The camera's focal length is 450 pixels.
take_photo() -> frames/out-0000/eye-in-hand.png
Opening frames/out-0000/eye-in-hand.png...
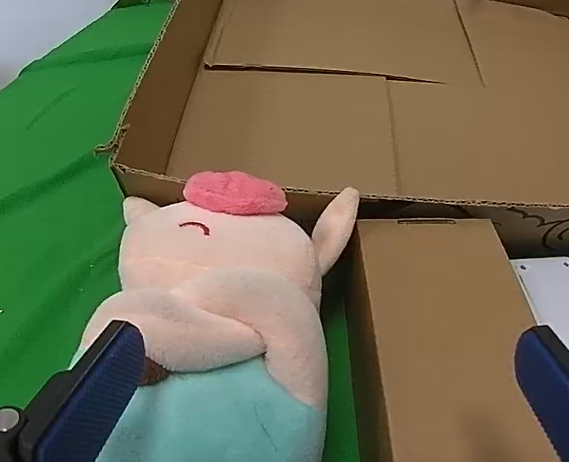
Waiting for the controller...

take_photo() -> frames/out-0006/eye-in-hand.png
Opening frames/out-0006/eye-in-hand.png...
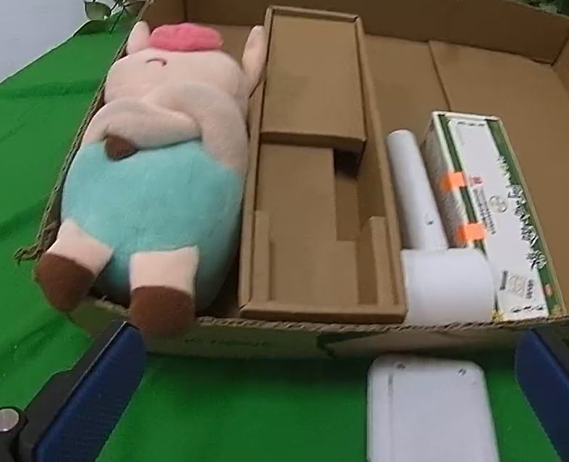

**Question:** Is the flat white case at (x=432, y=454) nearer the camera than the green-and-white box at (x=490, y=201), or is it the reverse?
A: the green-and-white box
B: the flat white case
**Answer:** B

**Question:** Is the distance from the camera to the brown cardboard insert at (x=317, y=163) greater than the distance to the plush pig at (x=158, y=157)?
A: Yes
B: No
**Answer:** A

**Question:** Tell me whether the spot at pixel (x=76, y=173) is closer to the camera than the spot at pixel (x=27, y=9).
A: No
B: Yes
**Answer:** B

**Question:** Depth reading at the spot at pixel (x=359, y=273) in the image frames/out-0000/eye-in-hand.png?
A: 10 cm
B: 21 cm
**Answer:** B

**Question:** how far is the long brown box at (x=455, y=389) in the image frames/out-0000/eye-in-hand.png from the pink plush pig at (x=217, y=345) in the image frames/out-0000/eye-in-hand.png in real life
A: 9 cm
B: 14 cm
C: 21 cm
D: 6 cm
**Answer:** A

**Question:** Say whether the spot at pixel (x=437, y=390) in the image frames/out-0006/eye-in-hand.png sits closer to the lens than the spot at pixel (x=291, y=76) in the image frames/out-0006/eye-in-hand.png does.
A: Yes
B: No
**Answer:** A

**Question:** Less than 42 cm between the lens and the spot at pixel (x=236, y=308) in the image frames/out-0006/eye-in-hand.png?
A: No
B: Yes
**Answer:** B

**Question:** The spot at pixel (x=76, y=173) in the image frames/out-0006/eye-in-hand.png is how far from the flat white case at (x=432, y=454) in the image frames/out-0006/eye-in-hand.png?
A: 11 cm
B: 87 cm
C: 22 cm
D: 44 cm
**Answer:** C

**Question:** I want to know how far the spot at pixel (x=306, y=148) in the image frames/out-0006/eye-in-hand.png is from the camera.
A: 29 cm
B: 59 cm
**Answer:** A

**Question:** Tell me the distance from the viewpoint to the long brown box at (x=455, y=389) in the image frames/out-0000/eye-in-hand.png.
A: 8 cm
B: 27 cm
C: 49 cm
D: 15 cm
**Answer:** D

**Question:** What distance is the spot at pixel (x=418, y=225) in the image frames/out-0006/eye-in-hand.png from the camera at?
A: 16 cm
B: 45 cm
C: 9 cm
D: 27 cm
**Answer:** D

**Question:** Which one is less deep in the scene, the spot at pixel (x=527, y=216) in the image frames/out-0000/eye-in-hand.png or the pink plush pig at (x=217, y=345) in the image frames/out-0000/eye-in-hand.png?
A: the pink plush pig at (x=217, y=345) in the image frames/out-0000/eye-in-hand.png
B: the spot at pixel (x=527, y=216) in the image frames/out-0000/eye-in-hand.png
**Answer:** A

